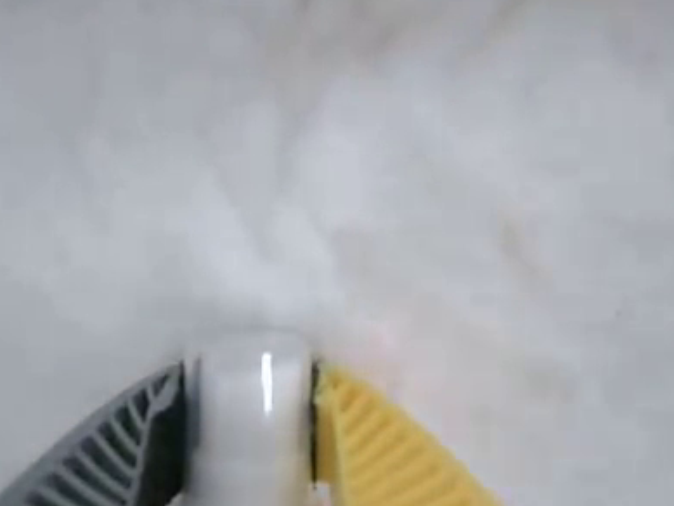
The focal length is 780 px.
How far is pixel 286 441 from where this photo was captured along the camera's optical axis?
12.3 cm

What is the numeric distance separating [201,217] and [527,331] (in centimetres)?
6.6

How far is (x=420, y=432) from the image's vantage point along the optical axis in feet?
0.374

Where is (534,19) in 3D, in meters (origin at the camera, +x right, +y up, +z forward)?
(0.034, 0.041, 0.140)

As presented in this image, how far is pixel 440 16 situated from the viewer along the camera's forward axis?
0.141 metres

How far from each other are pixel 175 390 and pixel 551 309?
0.072m

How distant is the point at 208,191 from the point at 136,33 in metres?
0.032

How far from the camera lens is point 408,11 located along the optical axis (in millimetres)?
142

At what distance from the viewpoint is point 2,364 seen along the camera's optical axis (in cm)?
15.5

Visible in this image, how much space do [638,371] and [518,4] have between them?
0.071m

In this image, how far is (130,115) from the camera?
0.146m

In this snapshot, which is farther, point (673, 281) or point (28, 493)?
point (673, 281)

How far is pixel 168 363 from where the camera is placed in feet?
0.513

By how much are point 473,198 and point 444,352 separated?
3.0cm

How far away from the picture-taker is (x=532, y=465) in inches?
6.10

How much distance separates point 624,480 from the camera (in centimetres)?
15.6

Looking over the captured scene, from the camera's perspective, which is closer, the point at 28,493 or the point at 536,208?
the point at 28,493

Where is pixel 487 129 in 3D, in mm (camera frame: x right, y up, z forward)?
(27, 22, 143)

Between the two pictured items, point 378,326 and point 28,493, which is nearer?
point 28,493

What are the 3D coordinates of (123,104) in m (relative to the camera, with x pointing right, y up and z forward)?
(-0.040, 0.028, 0.146)
